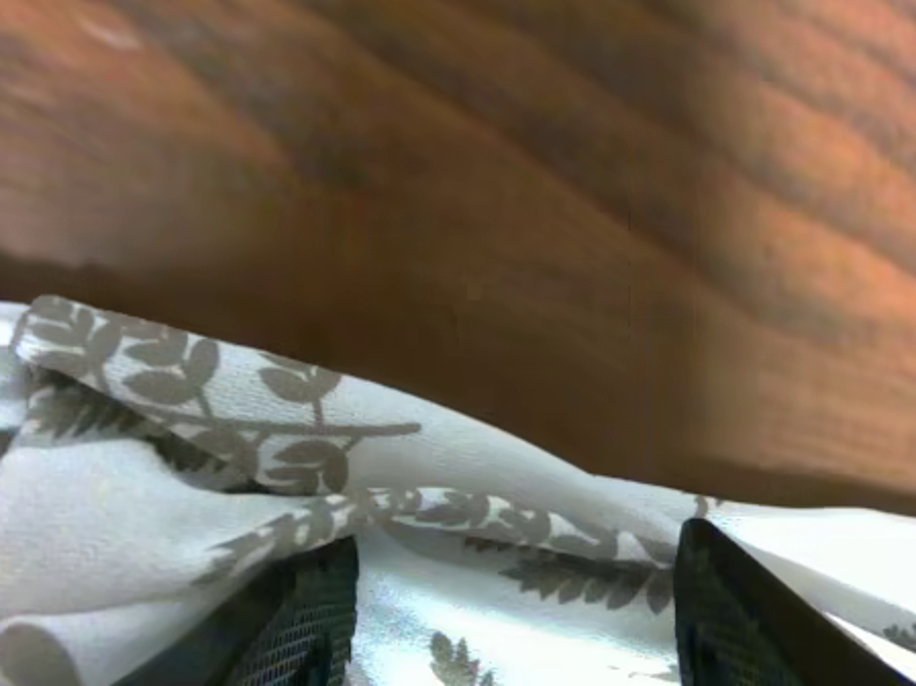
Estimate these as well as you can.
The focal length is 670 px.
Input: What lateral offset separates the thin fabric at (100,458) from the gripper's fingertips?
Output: 5.0 centimetres to the left
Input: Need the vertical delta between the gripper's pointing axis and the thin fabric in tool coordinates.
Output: 2.0 centimetres up
